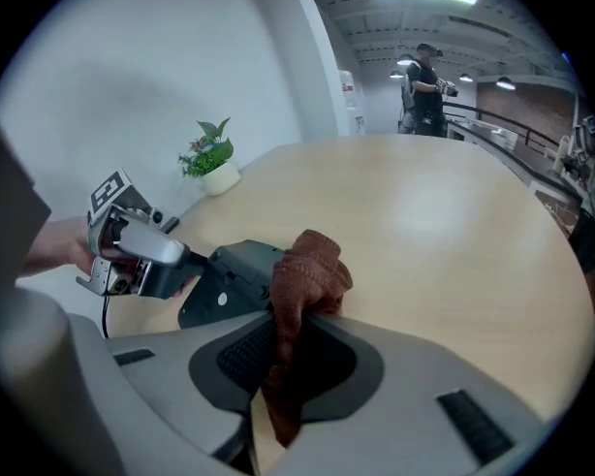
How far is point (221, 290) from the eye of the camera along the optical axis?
131mm

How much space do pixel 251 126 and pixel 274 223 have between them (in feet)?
2.20

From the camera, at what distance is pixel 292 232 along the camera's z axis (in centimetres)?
20.8

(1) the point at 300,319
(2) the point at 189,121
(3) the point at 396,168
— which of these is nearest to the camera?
(1) the point at 300,319

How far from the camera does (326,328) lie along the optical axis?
0.08m

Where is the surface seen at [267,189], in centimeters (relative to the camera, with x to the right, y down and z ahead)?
(-7.1, -11.7, 33.9)

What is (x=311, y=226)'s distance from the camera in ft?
0.67

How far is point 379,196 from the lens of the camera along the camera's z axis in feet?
0.70

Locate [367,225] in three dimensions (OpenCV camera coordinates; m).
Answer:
(0.091, -0.016, 0.179)

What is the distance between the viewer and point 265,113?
25.64 inches

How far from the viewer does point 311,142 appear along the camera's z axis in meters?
0.61

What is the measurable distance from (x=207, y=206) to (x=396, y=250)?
0.45 meters

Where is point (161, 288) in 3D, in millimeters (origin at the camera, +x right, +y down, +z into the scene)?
(-167, 63, 135)

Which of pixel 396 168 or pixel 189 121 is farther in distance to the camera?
pixel 189 121

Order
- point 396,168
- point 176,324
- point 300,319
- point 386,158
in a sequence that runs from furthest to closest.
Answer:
point 386,158 > point 396,168 > point 176,324 > point 300,319

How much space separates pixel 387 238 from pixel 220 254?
0.628 ft

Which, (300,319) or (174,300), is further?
(174,300)

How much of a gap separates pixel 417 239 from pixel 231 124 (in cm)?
74.7

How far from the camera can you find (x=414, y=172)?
0.24 metres

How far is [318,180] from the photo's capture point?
30.2 cm

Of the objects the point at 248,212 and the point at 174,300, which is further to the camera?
the point at 248,212

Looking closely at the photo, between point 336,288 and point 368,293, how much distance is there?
41 millimetres

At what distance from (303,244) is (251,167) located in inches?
22.31
